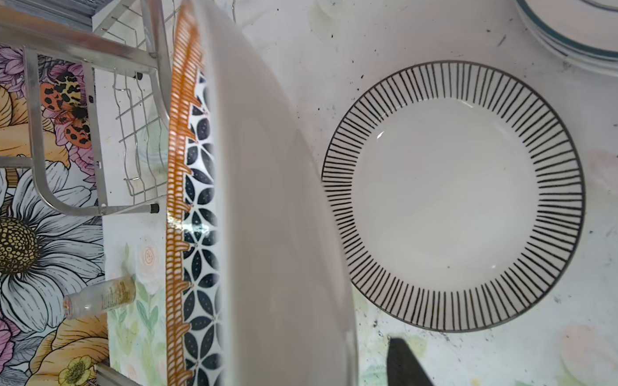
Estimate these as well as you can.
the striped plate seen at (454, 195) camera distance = 10 inches
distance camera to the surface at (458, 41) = 10 inches
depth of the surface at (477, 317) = 9 inches
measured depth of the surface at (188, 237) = 8 inches
